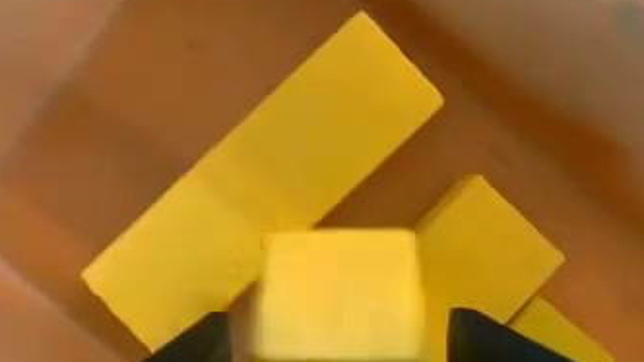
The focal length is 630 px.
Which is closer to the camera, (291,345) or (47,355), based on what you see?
(291,345)

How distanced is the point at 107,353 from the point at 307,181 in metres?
0.07

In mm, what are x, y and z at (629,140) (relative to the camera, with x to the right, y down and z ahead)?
(66, -9, 141)

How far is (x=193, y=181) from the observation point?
147 millimetres

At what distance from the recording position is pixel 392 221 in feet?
0.55

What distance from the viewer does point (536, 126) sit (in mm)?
163

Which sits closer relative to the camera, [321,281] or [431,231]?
[321,281]

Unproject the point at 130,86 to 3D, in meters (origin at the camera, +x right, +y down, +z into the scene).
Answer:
(-0.050, -0.024, 0.162)

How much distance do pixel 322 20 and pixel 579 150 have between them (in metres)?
0.07

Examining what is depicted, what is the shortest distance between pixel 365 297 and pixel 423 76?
7.3 centimetres

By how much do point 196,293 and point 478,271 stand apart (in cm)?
6.7

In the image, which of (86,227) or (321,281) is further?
(86,227)

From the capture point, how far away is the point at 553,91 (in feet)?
0.48

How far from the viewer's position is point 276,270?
117 millimetres

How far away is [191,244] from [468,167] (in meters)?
0.07

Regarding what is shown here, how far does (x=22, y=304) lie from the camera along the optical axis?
16.0 cm

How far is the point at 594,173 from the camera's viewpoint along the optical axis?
0.16 m

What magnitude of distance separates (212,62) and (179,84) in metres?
0.01

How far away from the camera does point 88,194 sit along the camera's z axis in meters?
0.16

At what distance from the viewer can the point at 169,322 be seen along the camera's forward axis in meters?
0.14

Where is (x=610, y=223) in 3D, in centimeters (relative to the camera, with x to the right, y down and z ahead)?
(7.5, 1.1, 16.8)
